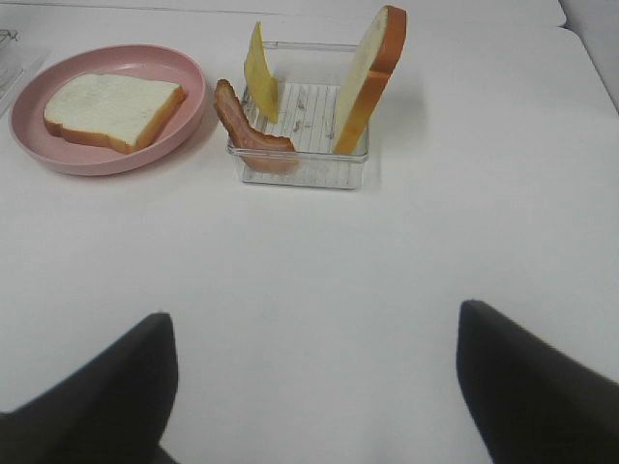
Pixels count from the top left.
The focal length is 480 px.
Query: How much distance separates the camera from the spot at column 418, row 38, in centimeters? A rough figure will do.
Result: 65 cm
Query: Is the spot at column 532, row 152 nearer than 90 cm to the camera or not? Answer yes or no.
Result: Yes
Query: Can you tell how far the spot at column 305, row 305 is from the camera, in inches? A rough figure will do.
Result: 15 in
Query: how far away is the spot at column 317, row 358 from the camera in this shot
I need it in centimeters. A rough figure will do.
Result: 36 cm
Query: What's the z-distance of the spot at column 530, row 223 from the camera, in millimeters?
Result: 447 mm
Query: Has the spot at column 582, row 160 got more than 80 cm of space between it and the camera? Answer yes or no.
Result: No
